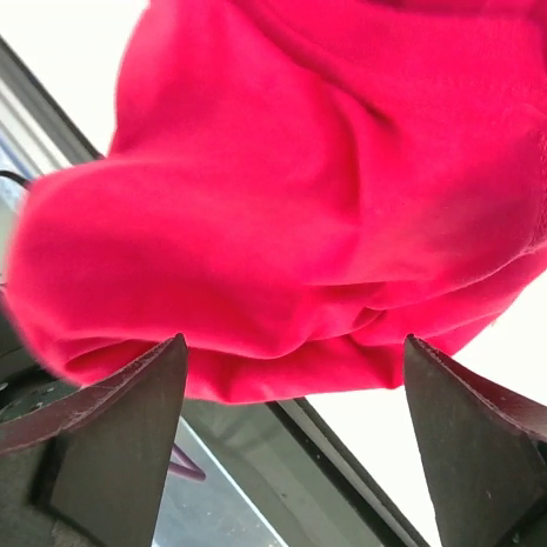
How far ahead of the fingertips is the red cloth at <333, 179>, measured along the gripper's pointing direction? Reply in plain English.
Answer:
Looking down the gripper's axis, the fingertips are behind the red cloth at <333, 179> by 26 mm.
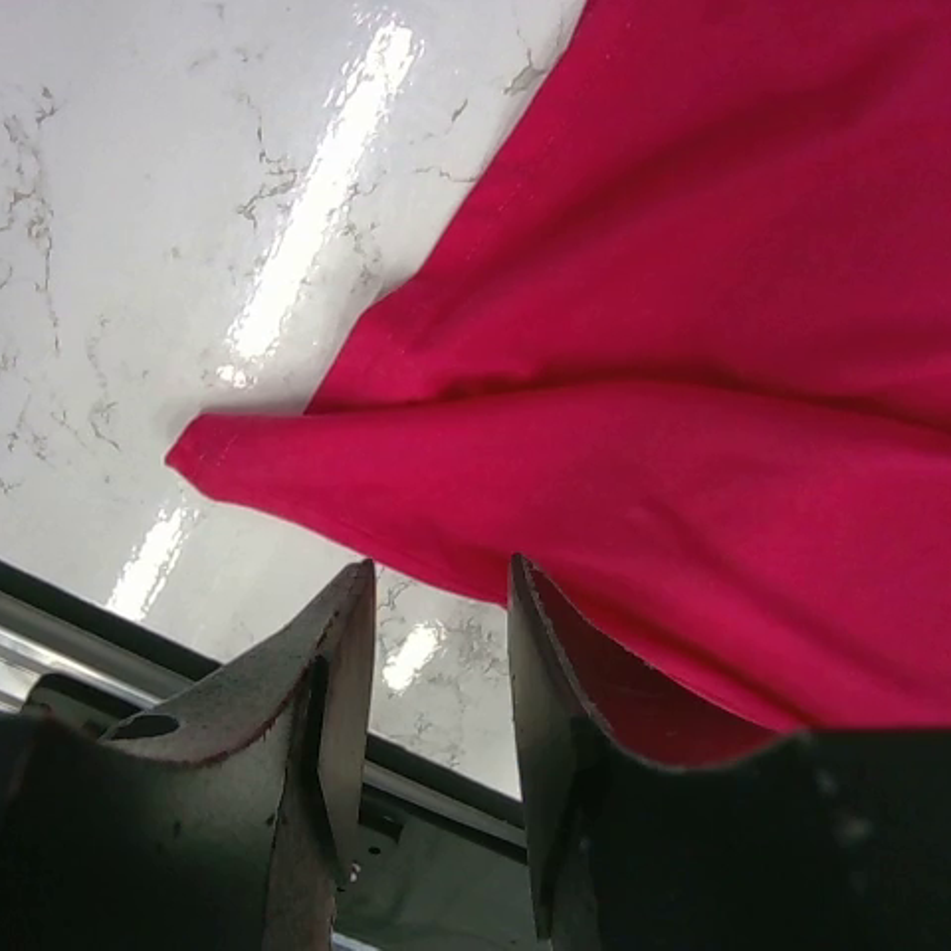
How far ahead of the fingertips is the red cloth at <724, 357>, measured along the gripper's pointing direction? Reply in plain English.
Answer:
Looking down the gripper's axis, the fingertips are behind the red cloth at <724, 357> by 125 mm.
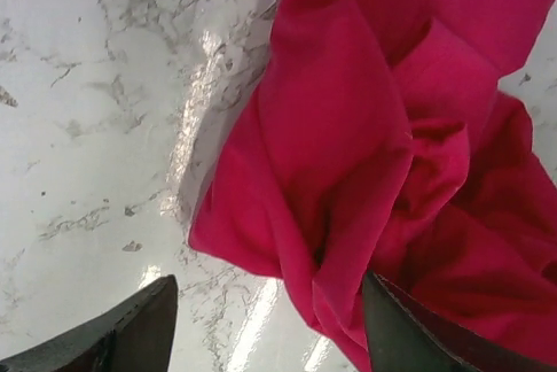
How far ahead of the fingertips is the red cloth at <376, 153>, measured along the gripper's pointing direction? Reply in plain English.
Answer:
Looking down the gripper's axis, the fingertips are behind the red cloth at <376, 153> by 75 mm.
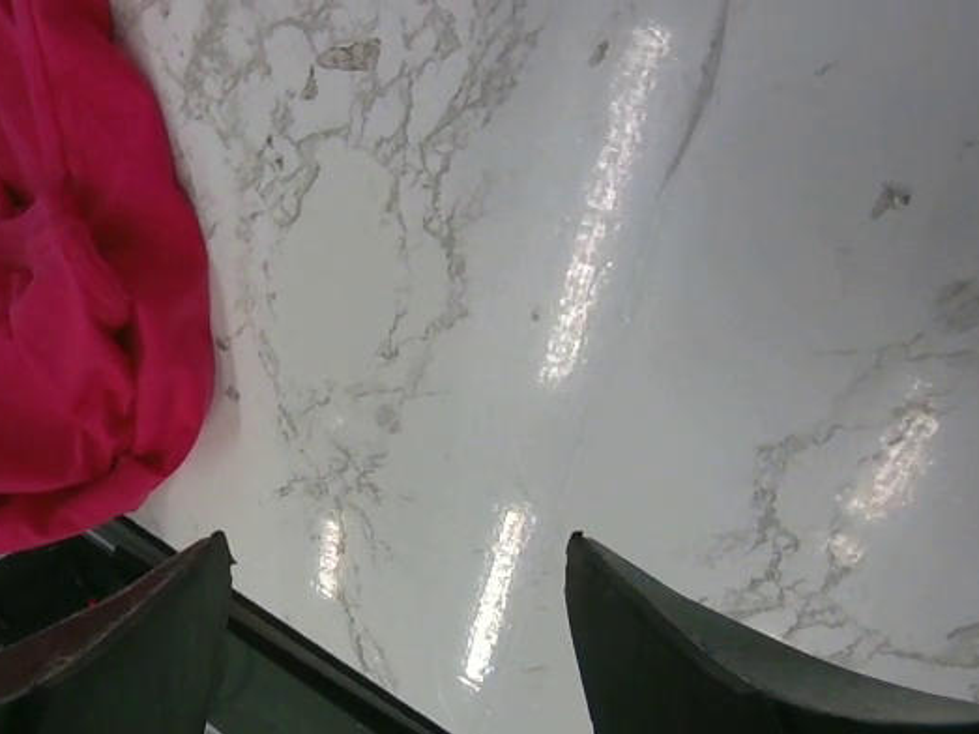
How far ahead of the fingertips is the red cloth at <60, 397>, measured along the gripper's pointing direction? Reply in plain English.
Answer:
Looking down the gripper's axis, the fingertips are behind the red cloth at <60, 397> by 157 mm.
